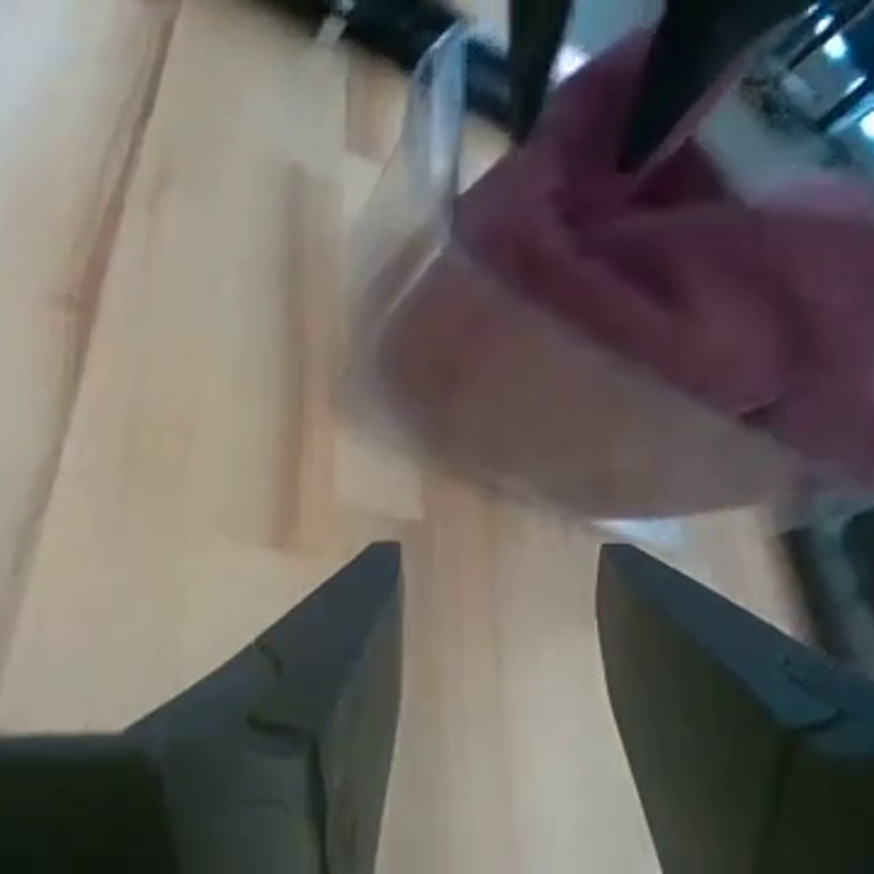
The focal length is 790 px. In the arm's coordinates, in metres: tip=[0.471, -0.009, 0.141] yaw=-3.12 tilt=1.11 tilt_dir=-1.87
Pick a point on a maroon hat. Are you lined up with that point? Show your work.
Maroon hat: pixel (683, 290)
Going straight down, the gripper lands at: (169, 796)
Offset right in the picture ≈ 0.106 m
Offset up in the picture ≈ 0.152 m
Picture right, in the arm's axes = (cos(yaw), sin(yaw)) = (cos(-3.12), sin(-3.12)) = (-1.000, -0.022)
Picture up, in the arm's axes = (-sin(yaw), cos(yaw)) = (0.022, -1.000)
Move = offset right * picture right + offset up * picture up = 0.106 * (-1.000, -0.022) + 0.152 * (0.022, -1.000) = (-0.103, -0.154) m
Target = tip + move = (0.471, -0.009) + (-0.103, -0.154) = (0.368, -0.163) m
Distance to move = sqrt((-0.103)^2 + (-0.154)^2) = 0.185 m
Lined up (within 0.02 m)? 0.185 >= 0.02, so no
